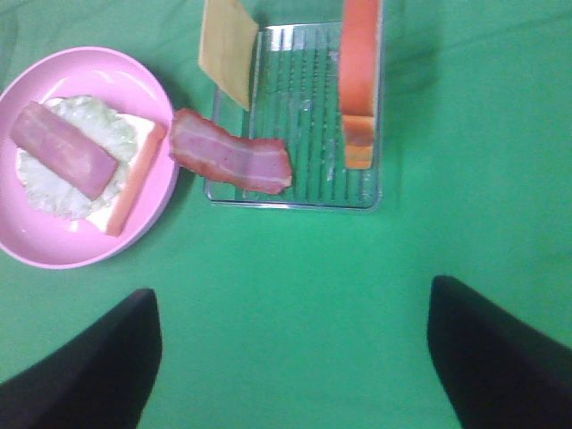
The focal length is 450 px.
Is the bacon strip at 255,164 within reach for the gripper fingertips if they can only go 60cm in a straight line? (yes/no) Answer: Yes.
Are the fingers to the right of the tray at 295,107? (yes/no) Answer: No.
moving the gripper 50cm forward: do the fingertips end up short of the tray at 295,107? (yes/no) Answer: No.
